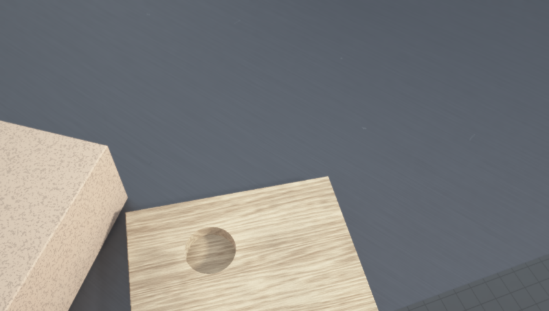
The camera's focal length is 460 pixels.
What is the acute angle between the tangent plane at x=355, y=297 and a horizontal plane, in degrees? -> 0
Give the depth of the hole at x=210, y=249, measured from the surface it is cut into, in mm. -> 13
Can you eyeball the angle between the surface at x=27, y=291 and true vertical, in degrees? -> 0
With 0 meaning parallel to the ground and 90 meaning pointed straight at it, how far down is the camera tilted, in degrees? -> 53
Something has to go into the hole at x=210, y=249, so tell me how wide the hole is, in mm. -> 36
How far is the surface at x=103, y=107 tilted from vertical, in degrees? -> 90
